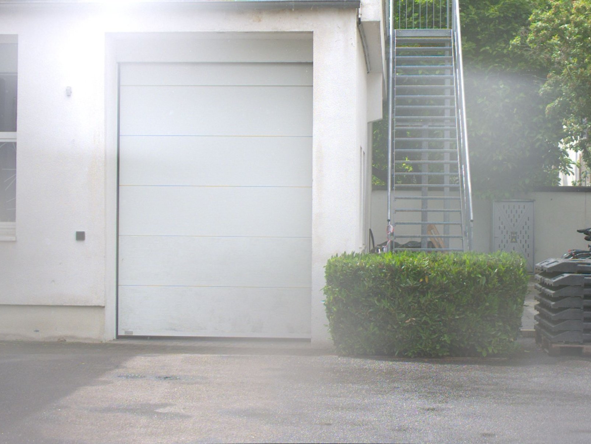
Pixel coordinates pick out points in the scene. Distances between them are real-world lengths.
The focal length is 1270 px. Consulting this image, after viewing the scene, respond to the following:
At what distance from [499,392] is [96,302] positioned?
5825 millimetres

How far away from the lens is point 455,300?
41.5ft

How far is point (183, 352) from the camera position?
13.5m

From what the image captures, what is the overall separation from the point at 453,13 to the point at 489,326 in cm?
1426

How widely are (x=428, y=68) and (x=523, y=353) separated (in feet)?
32.3

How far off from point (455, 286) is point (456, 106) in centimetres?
1090

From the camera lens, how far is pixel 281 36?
1498 cm

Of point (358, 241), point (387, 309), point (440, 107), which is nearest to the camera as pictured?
point (387, 309)

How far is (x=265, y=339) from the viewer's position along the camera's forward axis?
1548cm

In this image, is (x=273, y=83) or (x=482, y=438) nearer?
(x=482, y=438)

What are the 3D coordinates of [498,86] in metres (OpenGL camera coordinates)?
(4.07, 2.69, -25.37)

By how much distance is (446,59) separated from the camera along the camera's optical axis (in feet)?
72.3

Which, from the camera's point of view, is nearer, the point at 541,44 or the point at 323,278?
the point at 323,278

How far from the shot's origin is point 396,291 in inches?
499

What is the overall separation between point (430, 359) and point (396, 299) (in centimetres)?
68

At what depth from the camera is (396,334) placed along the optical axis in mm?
12614

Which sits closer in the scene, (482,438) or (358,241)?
(482,438)

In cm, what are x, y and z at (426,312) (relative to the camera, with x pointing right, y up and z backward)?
(131, -90, -1261)

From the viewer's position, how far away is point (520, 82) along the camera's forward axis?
25.4 m

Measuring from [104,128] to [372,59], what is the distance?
3.64 metres

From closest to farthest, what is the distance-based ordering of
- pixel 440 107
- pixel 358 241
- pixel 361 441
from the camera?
pixel 361 441
pixel 358 241
pixel 440 107

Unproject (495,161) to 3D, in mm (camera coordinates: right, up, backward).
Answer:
(3978, 1202, -25132)

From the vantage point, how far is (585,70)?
20.5m
